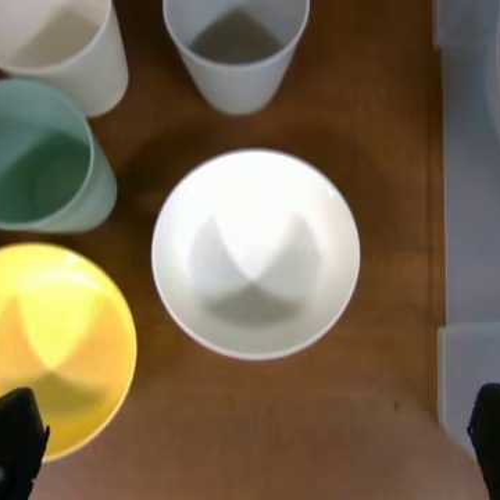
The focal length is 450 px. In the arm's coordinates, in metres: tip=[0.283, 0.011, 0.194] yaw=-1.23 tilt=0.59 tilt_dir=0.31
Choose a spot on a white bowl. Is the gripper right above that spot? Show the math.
White bowl: at (256, 238)
Going straight down, the gripper lands at: (253, 348)
Error right in the image ≈ 0.001 m
Error up in the image ≈ 0.071 m
Image right, in the arm's axes = (cos(yaw), sin(yaw)) = (cos(-1.23), sin(-1.23)) = (0.334, -0.942)
Image up, in the arm's axes = (-sin(yaw), cos(yaw)) = (0.942, 0.334)
Move = error right * image right + error up * image up = 0.001 * (0.334, -0.942) + 0.071 * (0.942, 0.334) = (0.067, 0.023) m
New position = tip + move = (0.283, 0.011) + (0.067, 0.023) = (0.350, 0.034) m
Distance to move = sqrt(0.067^2 + 0.023^2) = 0.071 m
Lined up (within 0.02 m)? 0.071 >= 0.02, so no
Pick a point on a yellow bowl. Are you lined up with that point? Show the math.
Yellow bowl: at (28, 327)
Going straight down, the gripper lands at: (253, 348)
Error right in the image ≈ -0.146 m
Error up in the image ≈ 0.010 m
Image right, in the arm's axes = (cos(yaw), sin(yaw)) = (cos(-1.23), sin(-1.23)) = (0.334, -0.942)
Image up, in the arm's axes = (-sin(yaw), cos(yaw)) = (0.942, 0.334)
Move = error right * image right + error up * image up = -0.146 * (0.334, -0.942) + 0.010 * (0.942, 0.334) = (-0.039, 0.141) m
New position = tip + move = (0.283, 0.011) + (-0.039, 0.141) = (0.244, 0.152) m
Distance to move = sqrt((-0.039)^2 + 0.141^2) = 0.146 m
Lined up (within 0.02 m)? 0.146 >= 0.02, so no
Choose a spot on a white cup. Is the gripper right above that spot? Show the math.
White cup: at (49, 40)
Going straight down, the gripper lands at: (253, 348)
Error right in the image ≈ -0.135 m
Error up in the image ≈ 0.194 m
Image right, in the arm's axes = (cos(yaw), sin(yaw)) = (cos(-1.23), sin(-1.23)) = (0.334, -0.942)
Image up, in the arm's axes = (-sin(yaw), cos(yaw)) = (0.942, 0.334)
Move = error right * image right + error up * image up = -0.135 * (0.334, -0.942) + 0.194 * (0.942, 0.334) = (0.138, 0.192) m
New position = tip + move = (0.283, 0.011) + (0.138, 0.192) = (0.421, 0.203) m
Distance to move = sqrt(0.138^2 + 0.192^2) = 0.236 m
Lined up (within 0.02 m)? 0.236 >= 0.02, so no
